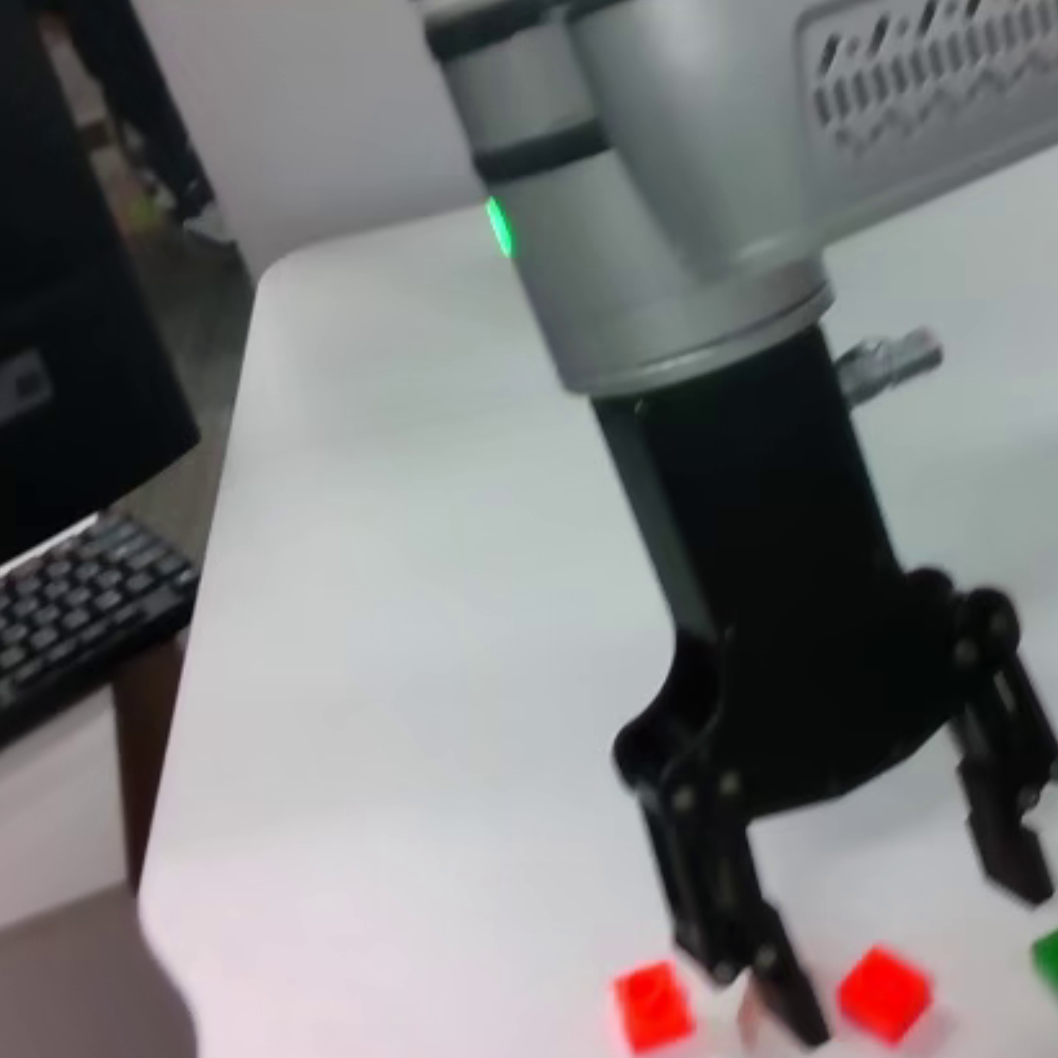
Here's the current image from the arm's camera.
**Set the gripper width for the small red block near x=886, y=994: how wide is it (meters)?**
Around 0.018 m.

